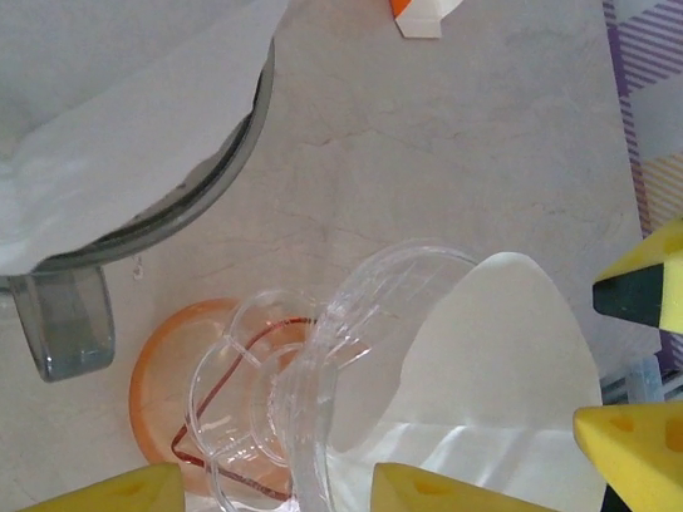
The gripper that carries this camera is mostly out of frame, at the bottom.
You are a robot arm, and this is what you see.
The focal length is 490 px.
(1) Calculate the tool-frame translation, excluding approach, that aligns the gripper with the handle near (62, 306). Use centimeters.
Solution: 3.8 cm left and 3.3 cm up.
(2) Does the paper near (500, 369) lie on the left-hand or right-hand side of the gripper?
Solution: Right.
